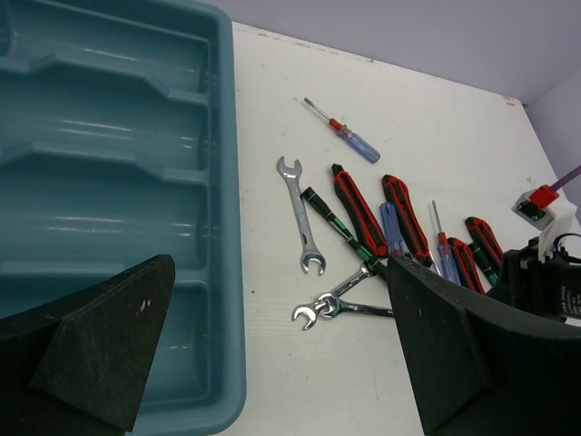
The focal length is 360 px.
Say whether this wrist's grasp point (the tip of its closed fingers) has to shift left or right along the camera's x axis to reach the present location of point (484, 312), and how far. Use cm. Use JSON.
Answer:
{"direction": "right", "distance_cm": 5.1}

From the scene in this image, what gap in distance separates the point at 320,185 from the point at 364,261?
0.13m

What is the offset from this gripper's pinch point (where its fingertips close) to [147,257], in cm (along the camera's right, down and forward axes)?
(-15.3, 2.2, 23.6)

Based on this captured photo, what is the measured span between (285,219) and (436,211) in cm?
27.6

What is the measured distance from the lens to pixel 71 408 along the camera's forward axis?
82mm

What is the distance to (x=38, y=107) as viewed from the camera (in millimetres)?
404

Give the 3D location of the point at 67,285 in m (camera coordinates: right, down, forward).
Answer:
(-0.198, 0.055, 0.308)

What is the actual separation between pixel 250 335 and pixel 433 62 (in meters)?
0.68

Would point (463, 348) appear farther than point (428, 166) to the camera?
No

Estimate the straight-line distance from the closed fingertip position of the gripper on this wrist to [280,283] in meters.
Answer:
0.30

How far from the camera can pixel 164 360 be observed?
1.133 ft

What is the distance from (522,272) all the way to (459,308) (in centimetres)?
36.2

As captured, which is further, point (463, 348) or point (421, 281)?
point (421, 281)

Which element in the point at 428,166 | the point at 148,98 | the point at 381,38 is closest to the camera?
the point at 148,98

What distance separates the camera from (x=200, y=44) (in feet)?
1.65

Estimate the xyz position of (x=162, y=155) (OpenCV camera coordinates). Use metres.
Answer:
(-0.163, -0.084, 0.444)

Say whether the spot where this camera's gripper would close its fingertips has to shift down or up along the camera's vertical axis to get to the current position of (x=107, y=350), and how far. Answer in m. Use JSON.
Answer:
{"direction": "down", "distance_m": 0.019}

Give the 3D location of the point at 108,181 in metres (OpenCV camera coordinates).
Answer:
(-0.196, -0.044, 0.374)

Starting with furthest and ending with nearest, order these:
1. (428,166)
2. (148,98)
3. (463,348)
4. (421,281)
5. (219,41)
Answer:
(428,166) > (219,41) > (148,98) > (421,281) > (463,348)

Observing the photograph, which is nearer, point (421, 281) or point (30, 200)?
point (421, 281)

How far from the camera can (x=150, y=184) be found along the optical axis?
1.275ft

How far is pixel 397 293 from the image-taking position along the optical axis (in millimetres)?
137

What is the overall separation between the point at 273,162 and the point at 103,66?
0.24 meters

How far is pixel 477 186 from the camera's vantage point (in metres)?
0.67

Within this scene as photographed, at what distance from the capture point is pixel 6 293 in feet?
0.99

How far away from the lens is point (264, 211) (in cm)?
47.7

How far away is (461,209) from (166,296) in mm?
595
